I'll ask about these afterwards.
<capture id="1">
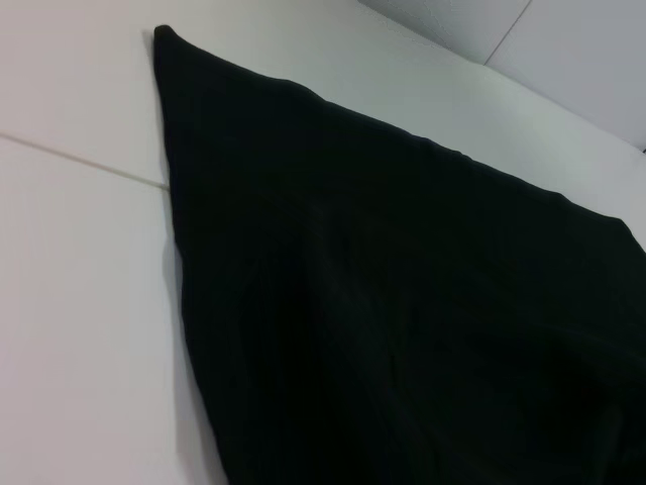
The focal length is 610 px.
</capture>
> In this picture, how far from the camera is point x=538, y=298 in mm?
Roughly 428 mm.
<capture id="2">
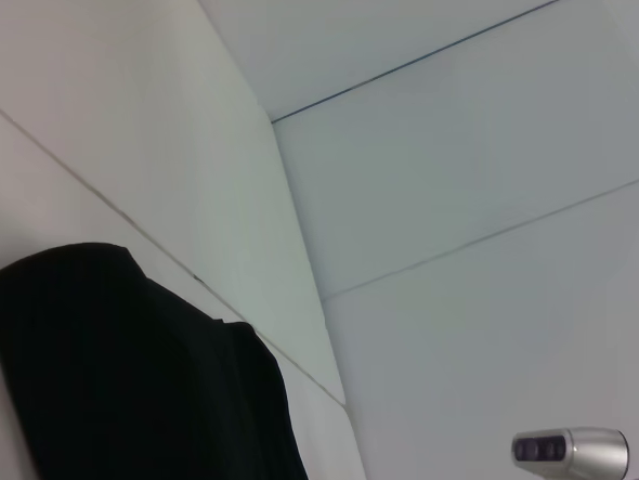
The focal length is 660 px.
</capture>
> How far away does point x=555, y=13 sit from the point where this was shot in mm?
Roughly 1145 mm.
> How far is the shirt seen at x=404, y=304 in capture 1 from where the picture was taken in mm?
Roughly 336 mm.
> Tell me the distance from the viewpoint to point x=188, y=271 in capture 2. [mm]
Roughly 548 mm.
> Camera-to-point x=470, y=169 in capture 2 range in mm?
Roughly 1069 mm.
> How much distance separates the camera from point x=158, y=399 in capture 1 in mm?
Roughly 217 mm.
